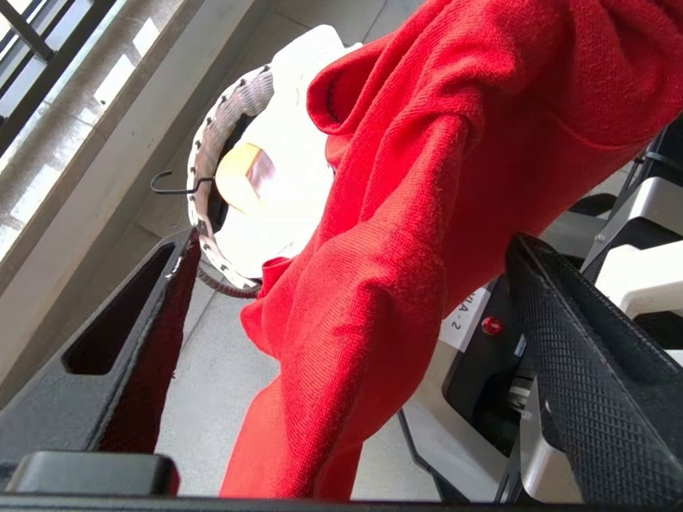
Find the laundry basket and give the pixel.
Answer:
[212,142]

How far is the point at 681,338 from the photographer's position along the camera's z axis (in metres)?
0.508

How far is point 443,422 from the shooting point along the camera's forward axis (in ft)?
2.178

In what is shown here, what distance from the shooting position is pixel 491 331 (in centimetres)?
75.3

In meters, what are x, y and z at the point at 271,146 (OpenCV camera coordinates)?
(-0.124, -0.190, 0.796)

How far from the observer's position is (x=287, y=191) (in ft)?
2.527

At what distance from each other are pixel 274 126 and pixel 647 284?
60.2cm

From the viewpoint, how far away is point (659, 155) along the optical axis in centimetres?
56.5

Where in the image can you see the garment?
(368, 299)

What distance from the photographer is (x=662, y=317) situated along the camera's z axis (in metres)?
0.508

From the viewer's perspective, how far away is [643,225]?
21.44 inches

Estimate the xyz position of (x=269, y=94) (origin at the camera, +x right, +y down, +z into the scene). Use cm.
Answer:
(-13.5, -29.7, 84.6)

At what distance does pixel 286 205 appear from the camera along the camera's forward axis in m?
0.762
